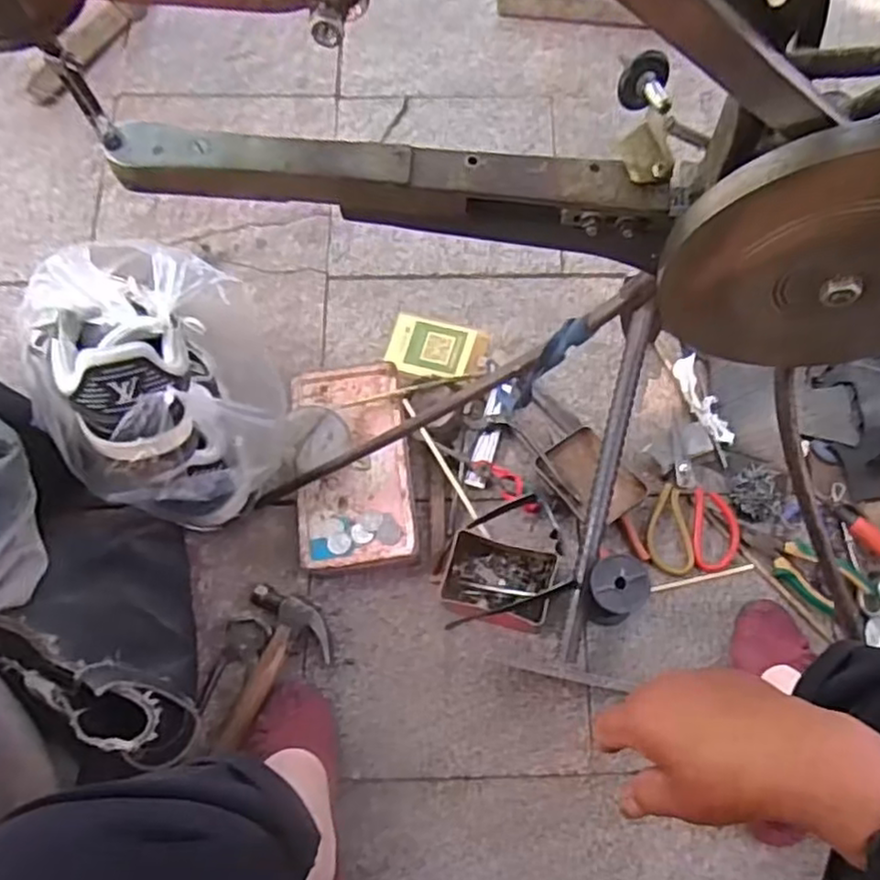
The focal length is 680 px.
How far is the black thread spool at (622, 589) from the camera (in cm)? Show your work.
Edges: (613, 553), (613, 625)
Physical size ≈ 7.5 cm
Size in the image = 625 - 553 = 72 px
Depth = focal length · physical size / size in the image = 680 · 7.5 / 72 = 70.8 cm
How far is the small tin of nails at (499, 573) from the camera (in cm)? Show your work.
Edges: (442, 578), (548, 606)
Physical size ≈ 11.8 cm
Size in the image = √((548 - 442)² + (606 - 578)²) = 110 px
Depth = focal length · physical size / size in the image = 680 · 11.8 / 110 = 72.9 cm
